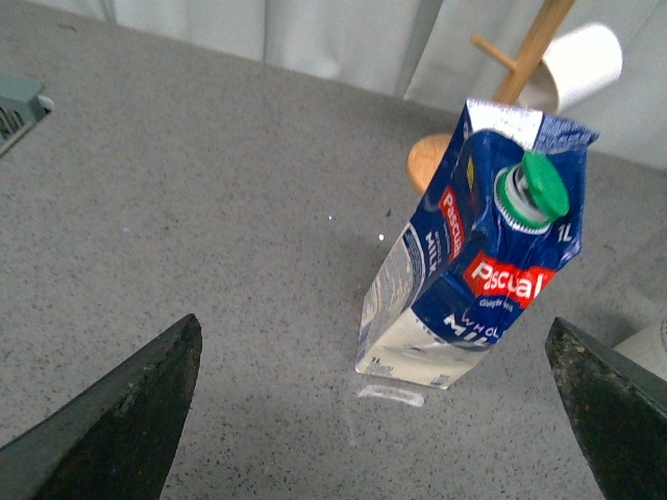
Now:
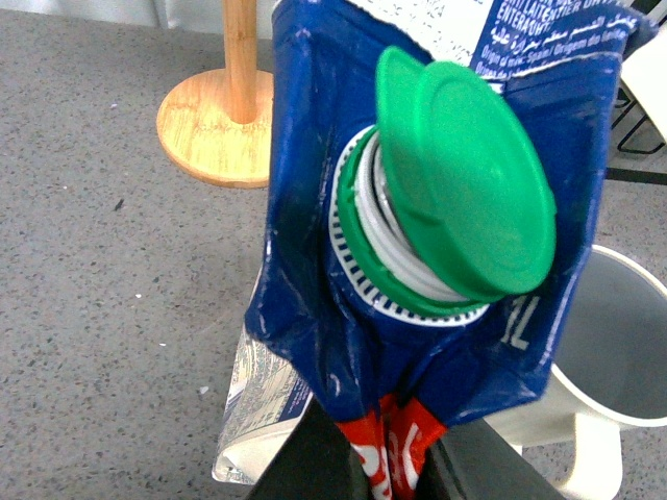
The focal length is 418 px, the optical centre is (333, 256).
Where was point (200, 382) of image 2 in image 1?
hidden
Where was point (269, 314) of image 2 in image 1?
moved
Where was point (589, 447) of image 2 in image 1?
out of view
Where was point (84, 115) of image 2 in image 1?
[360, 150]
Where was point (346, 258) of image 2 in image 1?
moved
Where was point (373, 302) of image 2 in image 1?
moved
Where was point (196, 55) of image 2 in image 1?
[424, 121]
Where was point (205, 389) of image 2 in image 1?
hidden
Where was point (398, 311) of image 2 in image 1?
moved
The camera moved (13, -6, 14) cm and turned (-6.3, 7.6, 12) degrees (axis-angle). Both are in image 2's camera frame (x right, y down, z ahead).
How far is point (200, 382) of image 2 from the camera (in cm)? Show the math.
Same point in image 1: hidden, so can't triangulate
Estimated depth ≈ 22.6 cm
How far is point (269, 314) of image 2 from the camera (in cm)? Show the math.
Same point in image 1: it moved, so can't triangulate
Estimated depth ≈ 6.2 cm
